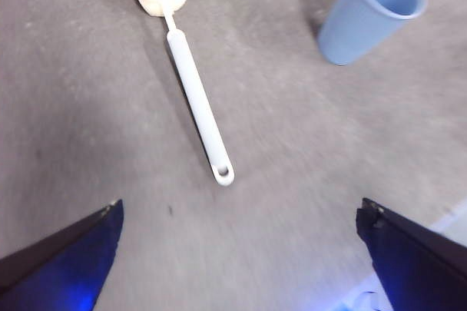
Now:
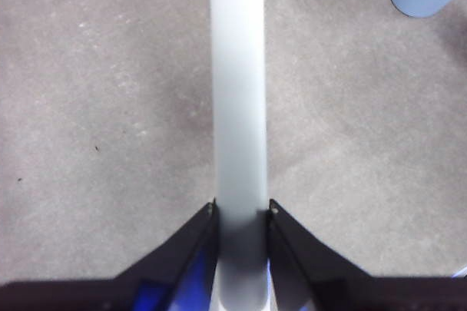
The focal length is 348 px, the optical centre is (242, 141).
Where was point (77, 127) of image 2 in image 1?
[15, 128]
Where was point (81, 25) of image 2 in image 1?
[27, 25]
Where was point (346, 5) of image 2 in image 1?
[284, 47]
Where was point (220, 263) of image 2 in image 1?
moved
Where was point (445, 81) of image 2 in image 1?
[359, 117]
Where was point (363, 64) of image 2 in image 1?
[297, 97]
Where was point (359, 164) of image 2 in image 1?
[295, 181]
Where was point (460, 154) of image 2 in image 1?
[370, 177]
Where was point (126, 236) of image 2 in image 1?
hidden
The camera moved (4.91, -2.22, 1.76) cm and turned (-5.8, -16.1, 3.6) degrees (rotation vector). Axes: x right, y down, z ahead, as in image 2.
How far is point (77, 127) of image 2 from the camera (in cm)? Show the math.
In image 1: (15, 128)
Lens distortion: small
Corrected for the turn = (15, 128) rotated by (5.8, 16.1, -3.6) degrees = (133, 106)
Parallax in x = 133 − 77 = 56 px
Pixels from centre = 133 − 242 = -109 px
Depth = (focal length × move right − pixels from centre × move ahead) / parallax = (348 × 4.91 − (-109) × 1.76) / 56 = (1708.68 − (-191.84)) / 56 = 1900.52 / 56 = 33.9 cm
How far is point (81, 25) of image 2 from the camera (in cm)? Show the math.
In image 1: (27, 25)
Lens distortion: small
Corrected for the turn = (27, 25) rotated by (5.8, 16.1, -3.6) degrees = (133, 11)
Parallax in x = 133 − 81 = 52 px
Pixels from centre = 133 − 242 = -109 px
Depth = (focal length × move right − pixels from centre × move ahead) / parallax = (348 × 4.91 − (-109) × 1.76) / 52 = (1708.68 − (-191.84)) / 52 = 1900.52 / 52 = 36.5 cm
